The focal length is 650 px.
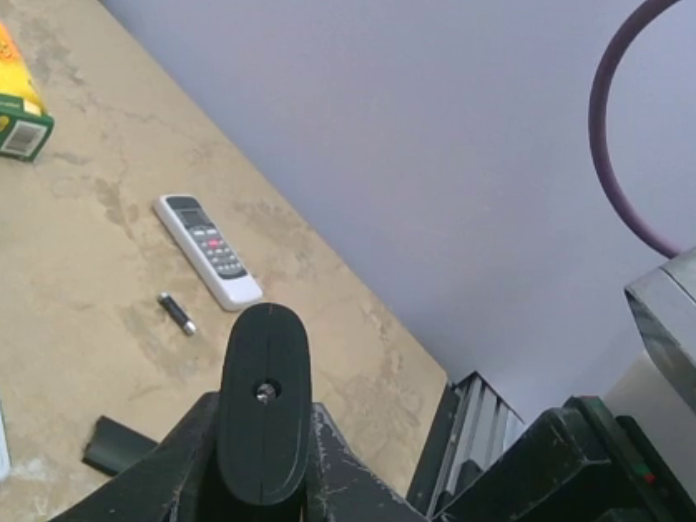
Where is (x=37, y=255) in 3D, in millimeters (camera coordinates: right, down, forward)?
(-234, -5, 472)

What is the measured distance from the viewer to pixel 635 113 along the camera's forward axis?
28.98 inches

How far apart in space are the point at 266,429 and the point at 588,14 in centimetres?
74.3

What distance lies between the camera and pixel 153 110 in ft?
2.466

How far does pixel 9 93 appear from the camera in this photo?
0.495 metres

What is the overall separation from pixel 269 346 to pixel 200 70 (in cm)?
84.3

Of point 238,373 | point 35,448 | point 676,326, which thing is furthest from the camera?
point 35,448

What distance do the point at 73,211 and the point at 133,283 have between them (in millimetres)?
80

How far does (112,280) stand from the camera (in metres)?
0.514

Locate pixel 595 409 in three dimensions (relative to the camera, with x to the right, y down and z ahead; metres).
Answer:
(0.073, 0.044, 0.194)

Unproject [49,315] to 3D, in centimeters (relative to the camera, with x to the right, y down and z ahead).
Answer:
(-21.2, 3.8, 44.3)

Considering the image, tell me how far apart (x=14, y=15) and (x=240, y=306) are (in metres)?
0.398

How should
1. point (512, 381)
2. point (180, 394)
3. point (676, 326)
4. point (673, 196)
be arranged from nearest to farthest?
point (676, 326)
point (180, 394)
point (673, 196)
point (512, 381)

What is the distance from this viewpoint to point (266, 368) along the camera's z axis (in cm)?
10.4

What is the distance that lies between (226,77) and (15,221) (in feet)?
1.507

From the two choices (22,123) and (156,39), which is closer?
(22,123)

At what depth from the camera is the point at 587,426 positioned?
0.623 feet

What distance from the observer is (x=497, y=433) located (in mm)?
813

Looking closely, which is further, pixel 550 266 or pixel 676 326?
pixel 550 266

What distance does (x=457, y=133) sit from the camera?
801 mm

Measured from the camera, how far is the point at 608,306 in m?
0.797

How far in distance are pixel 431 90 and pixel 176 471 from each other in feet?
2.462
